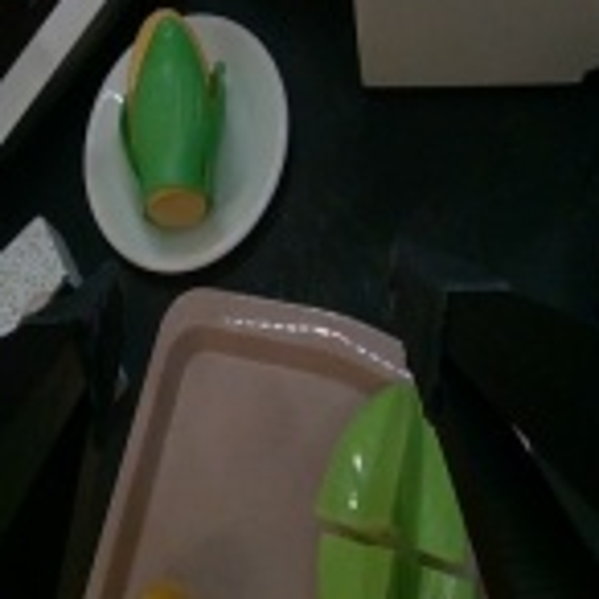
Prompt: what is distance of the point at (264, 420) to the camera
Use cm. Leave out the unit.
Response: 25.6

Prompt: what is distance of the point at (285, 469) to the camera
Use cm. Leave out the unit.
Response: 25.1

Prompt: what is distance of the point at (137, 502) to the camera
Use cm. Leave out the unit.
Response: 25.3

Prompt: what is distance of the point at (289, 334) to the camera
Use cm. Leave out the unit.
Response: 25.4

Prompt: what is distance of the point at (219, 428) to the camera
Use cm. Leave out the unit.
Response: 25.9

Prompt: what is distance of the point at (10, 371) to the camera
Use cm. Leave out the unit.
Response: 9.3

